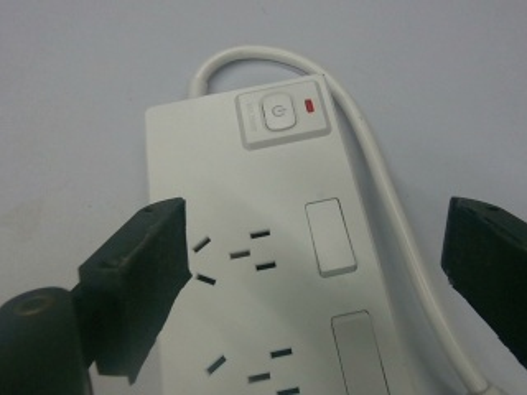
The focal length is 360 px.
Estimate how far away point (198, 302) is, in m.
0.133
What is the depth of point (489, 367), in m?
0.141
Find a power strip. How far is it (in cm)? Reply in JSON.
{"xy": [282, 328], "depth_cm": 12.8}
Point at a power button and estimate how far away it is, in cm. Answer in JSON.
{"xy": [277, 102], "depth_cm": 15.7}
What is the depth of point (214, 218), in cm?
14.4
